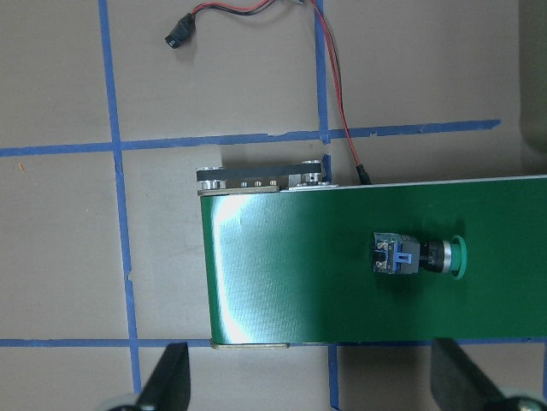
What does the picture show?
A green conveyor belt with a push-button switch lying on it, on a pale surface marked with a grid of blue tape, with gripper fingers at the bottom edge.
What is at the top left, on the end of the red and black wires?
A small black connector
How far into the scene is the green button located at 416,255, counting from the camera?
about 34.6 cm
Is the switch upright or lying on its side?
Lying on its side
